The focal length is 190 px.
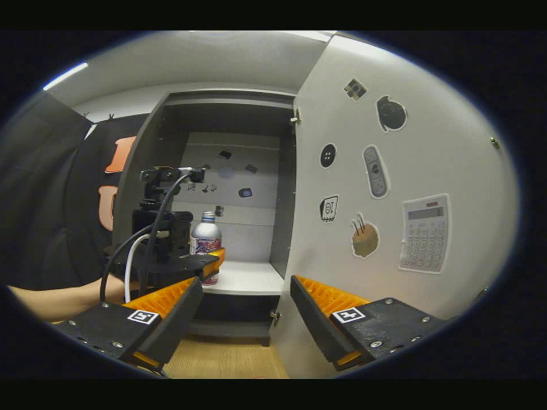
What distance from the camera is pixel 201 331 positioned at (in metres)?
0.369

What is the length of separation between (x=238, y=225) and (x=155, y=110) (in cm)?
53.9

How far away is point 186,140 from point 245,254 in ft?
1.931

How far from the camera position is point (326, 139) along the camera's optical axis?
0.838 feet

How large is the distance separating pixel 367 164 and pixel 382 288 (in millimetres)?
130

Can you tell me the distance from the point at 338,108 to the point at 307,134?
130 mm

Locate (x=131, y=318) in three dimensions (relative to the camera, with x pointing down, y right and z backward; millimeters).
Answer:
(64, -66, -50)

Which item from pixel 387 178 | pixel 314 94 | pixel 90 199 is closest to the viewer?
pixel 387 178

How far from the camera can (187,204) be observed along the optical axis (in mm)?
644

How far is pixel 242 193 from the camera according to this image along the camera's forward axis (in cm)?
70.2

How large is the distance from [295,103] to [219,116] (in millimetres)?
258

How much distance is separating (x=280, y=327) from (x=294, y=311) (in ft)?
0.340

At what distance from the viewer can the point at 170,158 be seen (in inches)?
20.93

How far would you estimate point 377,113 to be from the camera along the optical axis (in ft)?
0.443

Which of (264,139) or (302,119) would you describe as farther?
(264,139)

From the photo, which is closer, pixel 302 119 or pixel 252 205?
pixel 302 119

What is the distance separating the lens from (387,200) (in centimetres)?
13.3

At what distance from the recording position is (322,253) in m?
0.235

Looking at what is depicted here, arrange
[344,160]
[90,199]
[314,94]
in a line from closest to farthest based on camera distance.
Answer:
1. [344,160]
2. [314,94]
3. [90,199]

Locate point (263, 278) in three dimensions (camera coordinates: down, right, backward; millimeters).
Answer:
(235, -22, -470)

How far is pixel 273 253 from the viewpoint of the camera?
0.634m

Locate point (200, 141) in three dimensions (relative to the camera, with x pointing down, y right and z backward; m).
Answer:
(-0.311, -0.298, -0.679)

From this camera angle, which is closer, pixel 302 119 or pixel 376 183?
pixel 376 183
